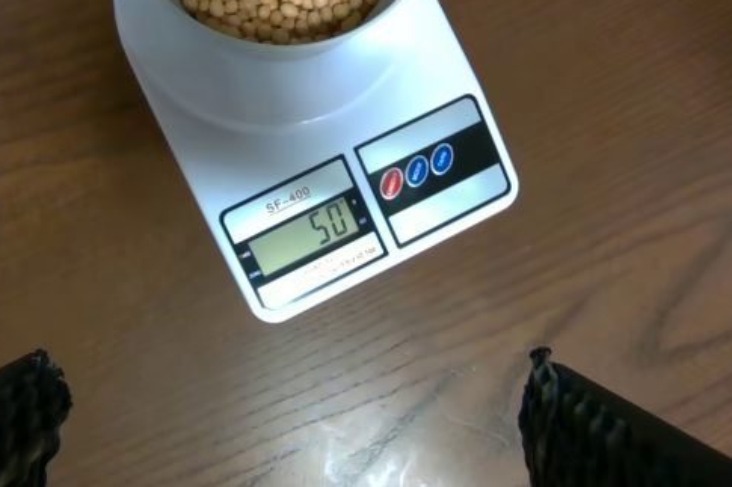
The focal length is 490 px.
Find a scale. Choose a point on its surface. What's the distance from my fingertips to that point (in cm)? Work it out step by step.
Where the fingertips would meet: pixel (293, 389), depth ≈ 9.5 cm
Scale: pixel (340, 148), depth ≈ 23.9 cm
Forward = object depth - fingertip depth = 23.9 - 9.5 = 14.4 cm
Right of the fingertips ≈ 2.1 cm
Down from the fingertips ≈ -6.7 cm
Total distance = √(forward² + right² + down²) = √(14.4² + 2.1² + (-6.7)²) = 16.0 cm
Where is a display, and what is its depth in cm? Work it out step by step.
Position in the image: (326, 225)
Edge pixels: (256, 258), (350, 213)
Size in pixels = √((350 - 256)² + (258 - 213)²) = 104 px
Physical size ≈ 5.1 cm
Depth = focal length · physical size / size in pixels = 490 · 5.1 / 104 = 24.0 cm
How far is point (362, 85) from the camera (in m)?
0.229
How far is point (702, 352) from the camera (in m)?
0.272
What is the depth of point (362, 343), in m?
0.258
